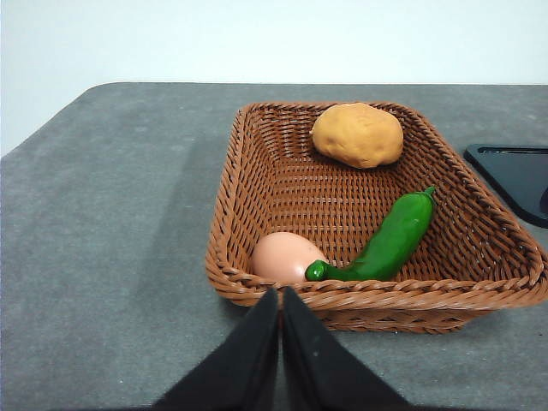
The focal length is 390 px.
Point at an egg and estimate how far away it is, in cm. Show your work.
Location: (282, 256)
Edges: (252, 257), (324, 257)
Size in pixels = 324 − 252 = 72 px
Actual size ≈ 4.8 cm
Distance = focal length × actual size ÷ size in pixels = 390 × 4.8 ÷ 72 = 26.0 cm
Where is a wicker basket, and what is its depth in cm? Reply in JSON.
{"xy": [476, 265], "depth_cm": 25.6}
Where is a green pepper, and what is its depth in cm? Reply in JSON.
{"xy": [395, 241], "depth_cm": 27.1}
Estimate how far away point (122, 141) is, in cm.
49.1
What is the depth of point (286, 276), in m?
0.235
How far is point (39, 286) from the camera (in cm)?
28.1
